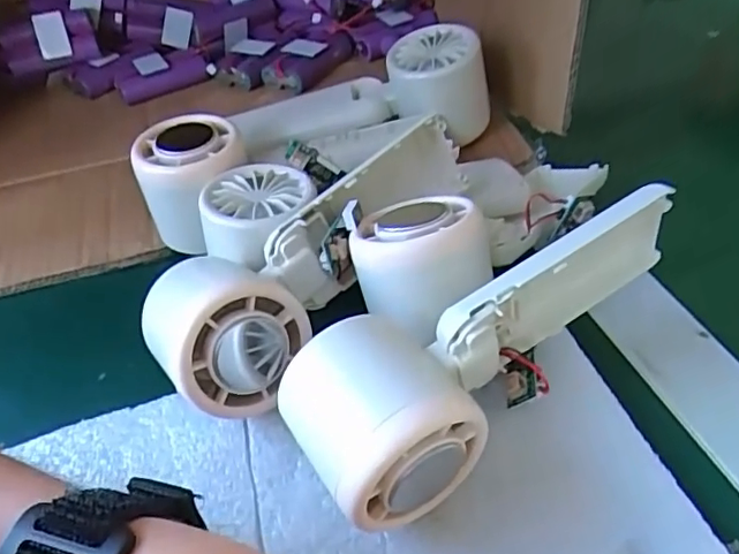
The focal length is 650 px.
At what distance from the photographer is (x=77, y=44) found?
0.48m

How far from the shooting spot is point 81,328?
328 mm

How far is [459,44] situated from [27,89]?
0.35 metres

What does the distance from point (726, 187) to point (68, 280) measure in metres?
1.10

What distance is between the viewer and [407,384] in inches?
9.24

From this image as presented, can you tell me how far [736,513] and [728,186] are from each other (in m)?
1.03

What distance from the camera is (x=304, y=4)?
0.49 meters

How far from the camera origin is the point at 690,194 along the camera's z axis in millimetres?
1118

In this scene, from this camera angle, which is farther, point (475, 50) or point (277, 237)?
point (475, 50)

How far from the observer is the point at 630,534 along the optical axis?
21.9 centimetres

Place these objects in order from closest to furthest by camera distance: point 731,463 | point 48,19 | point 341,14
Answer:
1. point 731,463
2. point 48,19
3. point 341,14

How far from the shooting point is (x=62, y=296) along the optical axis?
347mm

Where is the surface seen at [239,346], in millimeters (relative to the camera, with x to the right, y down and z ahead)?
(-53, 28, 264)

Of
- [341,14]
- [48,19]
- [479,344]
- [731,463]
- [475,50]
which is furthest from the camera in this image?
[341,14]

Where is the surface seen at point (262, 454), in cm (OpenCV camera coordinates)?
(-4.2, 7.0, 25.2)

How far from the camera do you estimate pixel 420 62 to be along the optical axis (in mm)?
368

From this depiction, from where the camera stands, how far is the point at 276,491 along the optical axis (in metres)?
0.24

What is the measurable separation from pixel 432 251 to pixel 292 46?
0.29 m

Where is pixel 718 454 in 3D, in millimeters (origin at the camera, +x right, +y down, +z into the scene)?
(137, 70, 254)

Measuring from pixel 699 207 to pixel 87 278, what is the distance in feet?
3.56

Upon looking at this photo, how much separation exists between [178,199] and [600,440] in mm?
214
